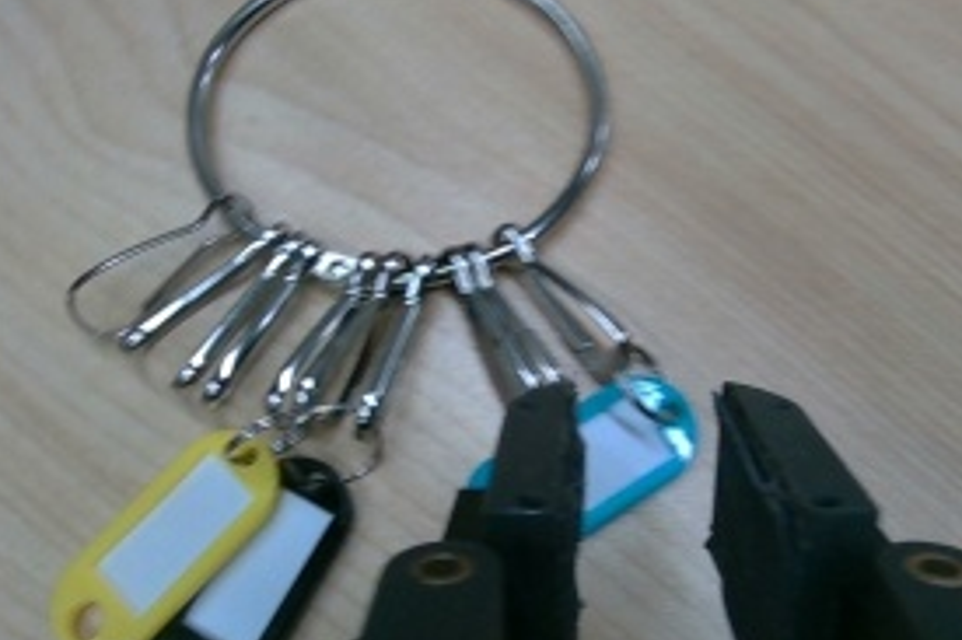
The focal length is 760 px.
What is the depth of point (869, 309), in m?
0.16
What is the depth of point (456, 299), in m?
0.16
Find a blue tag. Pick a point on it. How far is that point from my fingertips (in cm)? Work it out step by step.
Where the fingertips would meet: at (643, 442), depth ≈ 11.2 cm
Blue tag: at (631, 445), depth ≈ 14.7 cm
Ahead = object depth − fingertip depth = 14.7 − 11.2 = 3.5 cm
Right of the fingertips ≈ 0.1 cm
Down from the fingertips ≈ 0.3 cm
Distance = √(ahead² + right² + down²) = √(3.5² + 0.1² + 0.3²) = 3.5 cm
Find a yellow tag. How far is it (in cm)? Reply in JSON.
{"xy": [169, 550], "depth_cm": 13.5}
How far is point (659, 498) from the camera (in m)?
0.15
